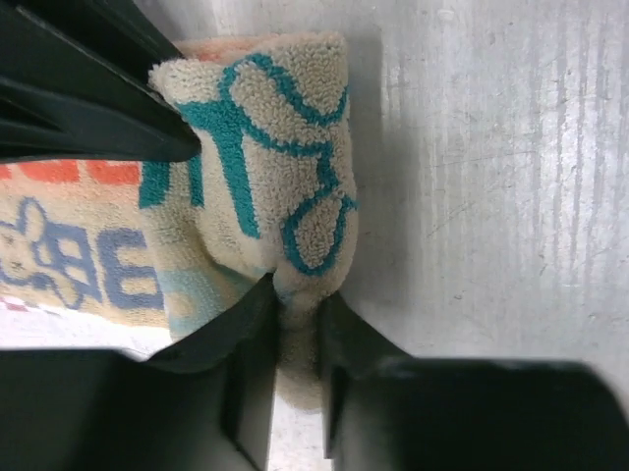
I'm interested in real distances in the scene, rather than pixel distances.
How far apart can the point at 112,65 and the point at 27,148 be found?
0.036 meters

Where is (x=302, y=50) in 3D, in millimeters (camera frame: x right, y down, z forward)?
(-3, -51, 103)

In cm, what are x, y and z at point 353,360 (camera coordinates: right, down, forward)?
(0.8, 2.3, 7.3)

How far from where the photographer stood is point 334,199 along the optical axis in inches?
4.66

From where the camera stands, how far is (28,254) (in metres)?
0.193

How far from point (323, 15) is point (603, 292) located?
12.5cm

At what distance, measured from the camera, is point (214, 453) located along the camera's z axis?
61 millimetres

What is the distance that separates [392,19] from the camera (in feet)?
0.370

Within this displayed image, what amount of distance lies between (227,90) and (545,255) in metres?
0.111

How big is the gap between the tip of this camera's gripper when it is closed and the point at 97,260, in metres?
0.097

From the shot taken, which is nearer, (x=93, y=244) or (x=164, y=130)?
(x=164, y=130)

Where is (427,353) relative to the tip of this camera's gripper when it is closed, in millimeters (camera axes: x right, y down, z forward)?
(50, 28, 2)

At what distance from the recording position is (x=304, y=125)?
10.9cm

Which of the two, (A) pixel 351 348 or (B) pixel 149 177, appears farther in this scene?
(B) pixel 149 177

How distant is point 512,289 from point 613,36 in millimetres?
77

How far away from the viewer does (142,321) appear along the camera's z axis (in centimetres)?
18.2

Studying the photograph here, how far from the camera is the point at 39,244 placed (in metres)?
0.188

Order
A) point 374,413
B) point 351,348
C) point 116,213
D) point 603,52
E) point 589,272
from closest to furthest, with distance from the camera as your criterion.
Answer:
1. point 374,413
2. point 351,348
3. point 603,52
4. point 589,272
5. point 116,213

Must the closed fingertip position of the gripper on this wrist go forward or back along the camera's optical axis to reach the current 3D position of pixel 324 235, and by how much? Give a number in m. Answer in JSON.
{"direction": "back", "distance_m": 0.029}

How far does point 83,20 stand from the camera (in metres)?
0.104

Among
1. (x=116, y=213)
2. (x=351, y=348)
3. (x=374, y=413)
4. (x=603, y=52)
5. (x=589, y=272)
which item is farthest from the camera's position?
(x=116, y=213)

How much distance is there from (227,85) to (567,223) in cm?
11.0

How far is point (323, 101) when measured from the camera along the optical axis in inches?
4.27

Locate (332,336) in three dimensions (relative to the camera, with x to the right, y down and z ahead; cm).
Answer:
(0.5, 2.2, 8.9)

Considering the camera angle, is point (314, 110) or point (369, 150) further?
point (369, 150)

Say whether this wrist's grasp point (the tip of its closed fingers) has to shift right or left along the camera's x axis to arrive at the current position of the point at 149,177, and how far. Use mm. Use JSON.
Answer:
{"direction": "left", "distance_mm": 54}

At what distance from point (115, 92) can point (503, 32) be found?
10.7 centimetres
